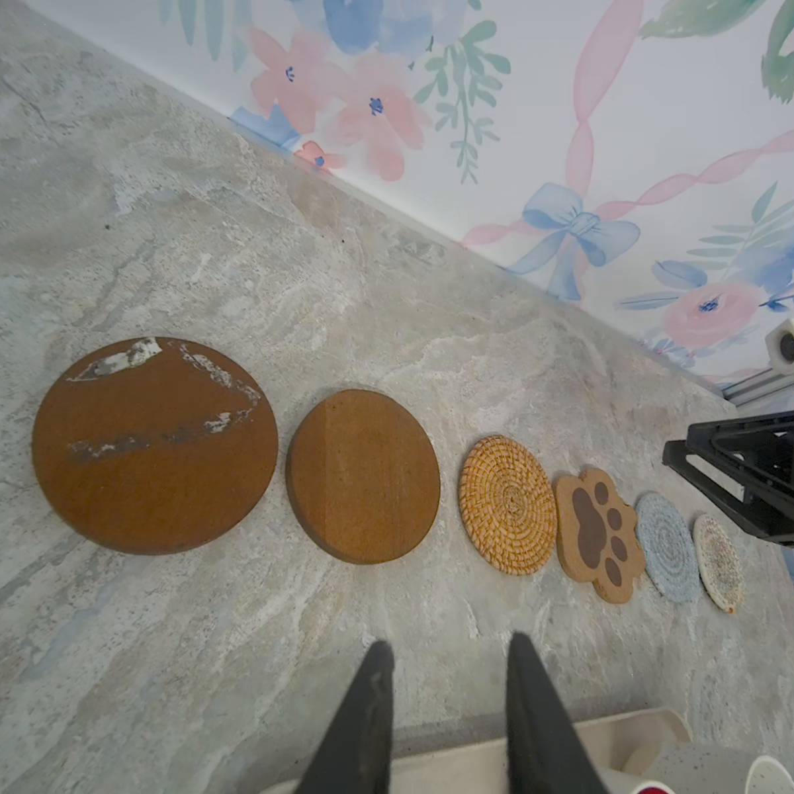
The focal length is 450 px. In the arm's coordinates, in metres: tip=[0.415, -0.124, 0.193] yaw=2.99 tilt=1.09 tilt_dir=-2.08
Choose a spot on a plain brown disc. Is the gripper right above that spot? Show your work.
Plain brown disc: pixel (155, 425)
Where the gripper would land: (237, 673)
Offset right in the picture ~ -0.066 m
Offset up in the picture ~ 0.104 m
Picture right, in the arm's axes = (cos(yaw), sin(yaw)) = (cos(2.99), sin(2.99)) = (-0.989, 0.151)
Picture up, in the arm's axes = (-sin(yaw), cos(yaw)) = (-0.151, -0.989)
Move = offset right * picture right + offset up * picture up = -0.066 * (-0.989, 0.151) + 0.104 * (-0.151, -0.989) = (0.050, -0.113) m
New position = tip + move = (0.415, -0.124) + (0.050, -0.113) = (0.465, -0.237) m
Distance to move = sqrt(0.050**2 + (-0.113)**2) = 0.124 m
Lined up (within 0.02 m)? 0.124 >= 0.02, so no
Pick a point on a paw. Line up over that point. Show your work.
Paw: pixel (601, 555)
Where the gripper would land: (237, 673)
Offset right in the picture ~ 0.296 m
Offset up in the picture ~ 0.087 m
Picture right, in the arm's axes = (cos(yaw), sin(yaw)) = (cos(2.99), sin(2.99)) = (-0.989, 0.151)
Picture up, in the arm's axes = (-sin(yaw), cos(yaw)) = (-0.151, -0.989)
Move = offset right * picture right + offset up * picture up = 0.296 * (-0.989, 0.151) + 0.087 * (-0.151, -0.989) = (-0.306, -0.041) m
New position = tip + move = (0.415, -0.124) + (-0.306, -0.041) = (0.109, -0.165) m
Distance to move = sqrt((-0.306)**2 + (-0.041)**2) = 0.309 m
Lined up before moving (within 0.02 m)? 0.309 >= 0.02, so no
